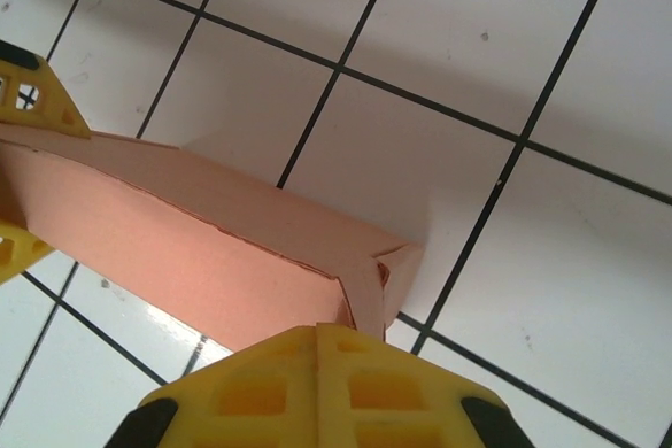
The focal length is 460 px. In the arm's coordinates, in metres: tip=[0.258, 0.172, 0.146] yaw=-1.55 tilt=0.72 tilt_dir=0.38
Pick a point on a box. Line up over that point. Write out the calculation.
Box: at (191, 234)
Where the gripper would land: (392, 307)
Error right in the image ~ -0.042 m
Error up in the image ~ 0.027 m
Image right, in the arm's axes = (cos(yaw), sin(yaw)) = (cos(-1.55), sin(-1.55)) = (0.021, -1.000)
Image up, in the arm's axes = (-sin(yaw), cos(yaw)) = (1.000, 0.021)
Move = error right * image right + error up * image up = -0.042 * (0.021, -1.000) + 0.027 * (1.000, 0.021) = (0.026, 0.043) m
Target = tip + move = (0.258, 0.172) + (0.026, 0.043) = (0.284, 0.215) m
Distance to move = sqrt(0.026**2 + 0.043**2) = 0.050 m
Lined up before the move (within 0.02 m)? 0.050 >= 0.02, so no
